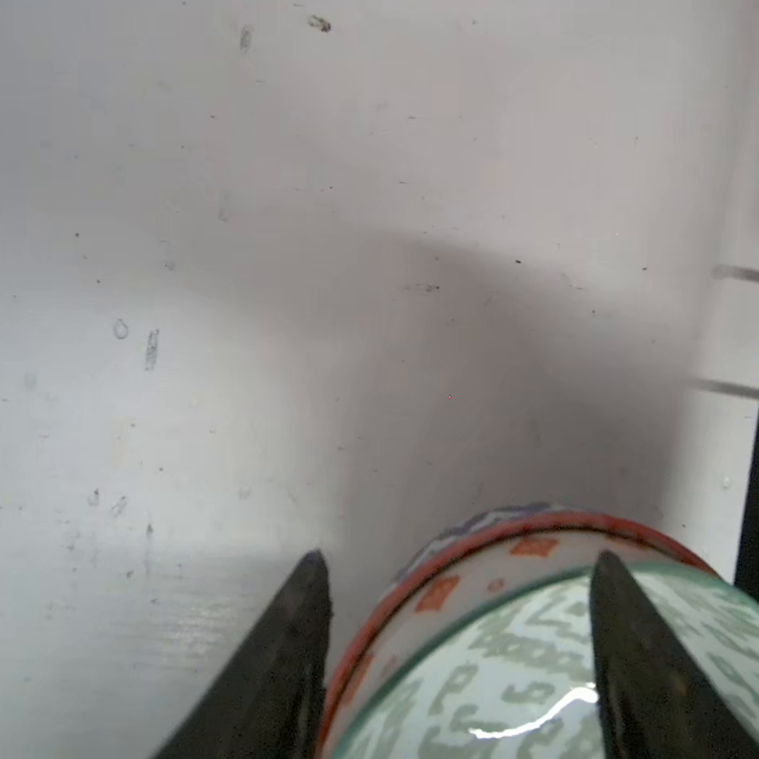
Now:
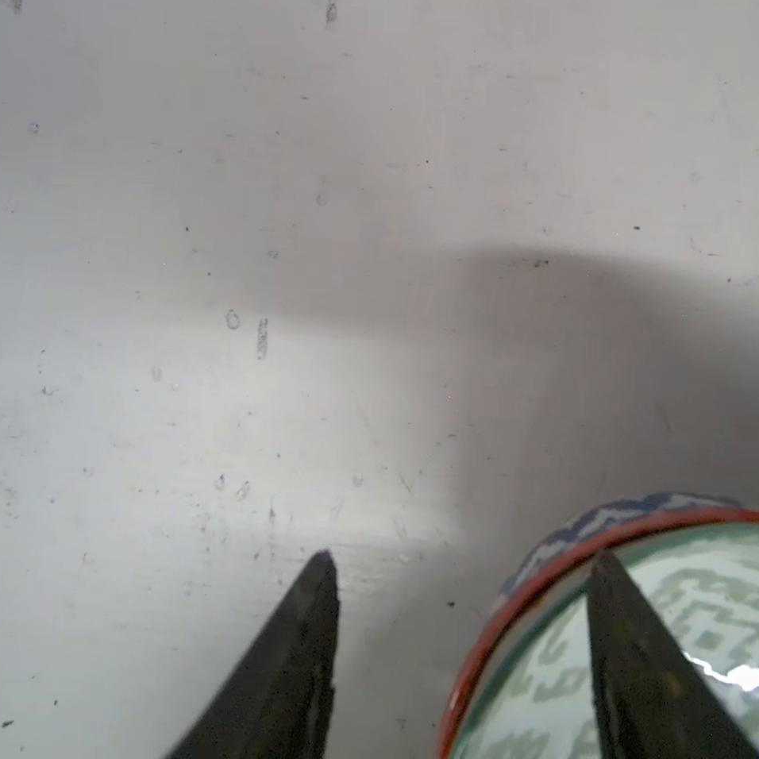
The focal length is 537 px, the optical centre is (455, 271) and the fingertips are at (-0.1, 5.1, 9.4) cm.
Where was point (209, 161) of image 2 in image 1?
[107, 168]
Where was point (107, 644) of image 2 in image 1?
out of view
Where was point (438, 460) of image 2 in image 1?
[326, 472]
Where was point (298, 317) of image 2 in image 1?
[190, 328]
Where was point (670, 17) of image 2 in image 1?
[550, 82]
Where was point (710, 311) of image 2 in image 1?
[576, 338]
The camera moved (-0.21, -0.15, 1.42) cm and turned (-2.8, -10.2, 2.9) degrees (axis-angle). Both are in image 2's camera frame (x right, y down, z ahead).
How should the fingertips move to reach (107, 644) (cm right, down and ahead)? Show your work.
In image 1: out of view, so can't triangulate
Depth ~ 17.2 cm
Right of the camera ~ -11.2 cm
Down from the camera ~ 11.2 cm
From the fingertips = (right, down, depth) - fingertips = (-11.2, 11.2, 17.2) - (-0.1, 5.1, 9.4) = (-11.1, 6.1, 7.8) cm
Would the fingertips close on that exact spot? no
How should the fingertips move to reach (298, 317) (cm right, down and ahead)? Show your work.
In image 1: (190, 328)
Lens distortion: small
Without the rotation = (190, 328) rotated by (2.8, 10.2, -2.9) degrees = (303, 309)
Parallax in y = 309 - 317 = -8 px, too small to triangulate
Depth ~ 16.5 cm
Right of the camera = (x - centre x) * depth / focal length = (298 - 455) * 16.5 / 537 = -4.8 cm
Down from the camera = (y - centre y) * depth / focal length = (317 - 271) * 16.5 / 537 = 1.4 cm
From the fingertips = (right, down, depth) - fingertips = (-4.8, 1.4, 16.5) - (-0.1, 5.1, 9.4) = (-4.7, -3.7, 7.1) cm
Would the fingertips close on that exact spot? no
